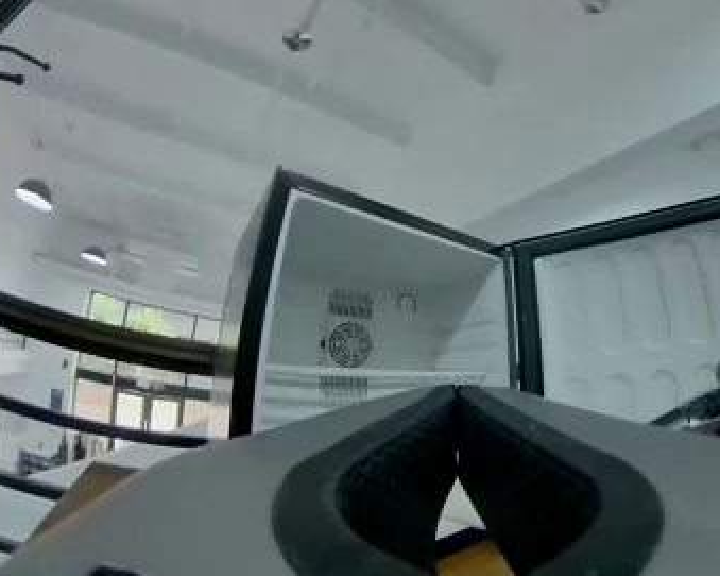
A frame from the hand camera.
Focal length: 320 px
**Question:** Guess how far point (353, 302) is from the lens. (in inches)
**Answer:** 26.8 in

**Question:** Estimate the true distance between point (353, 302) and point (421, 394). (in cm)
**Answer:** 57.8 cm

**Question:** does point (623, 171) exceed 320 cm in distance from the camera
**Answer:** No

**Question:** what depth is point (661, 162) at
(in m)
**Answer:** 1.474 m

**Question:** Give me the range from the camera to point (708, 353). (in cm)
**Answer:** 29.1 cm

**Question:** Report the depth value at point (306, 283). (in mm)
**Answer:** 643 mm

